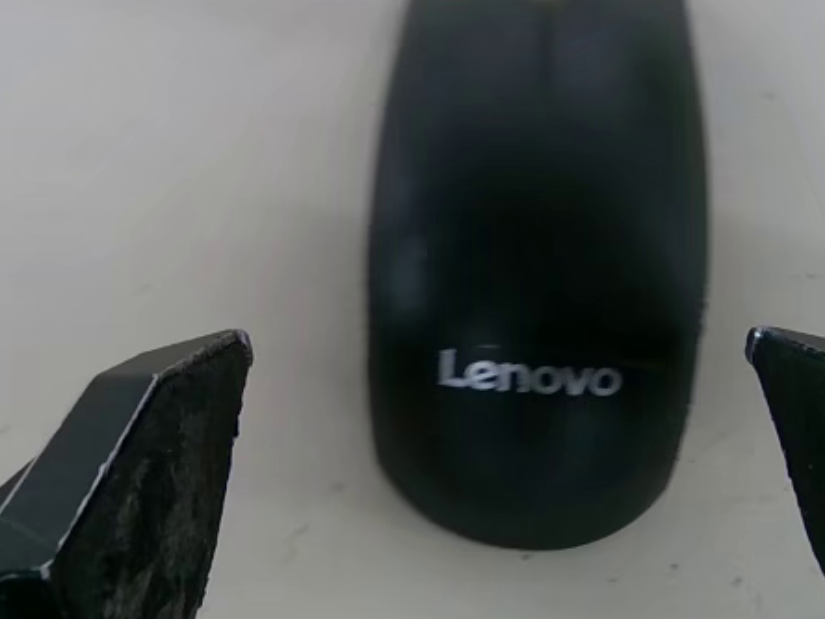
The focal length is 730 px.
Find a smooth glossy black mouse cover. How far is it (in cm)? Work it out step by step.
Pixel: (495, 294)
Edges: (370, 243), (705, 255)
Span in the image = √((705 − 370)² + (255 − 243)²) = 335 px
Physical span ≈ 5.4 cm
Depth = focal length × physical span / span in the image = 730 × 5.4 / 335 = 11.8 cm
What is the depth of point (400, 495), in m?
0.12
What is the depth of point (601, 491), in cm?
10.8
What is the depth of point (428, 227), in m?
0.11
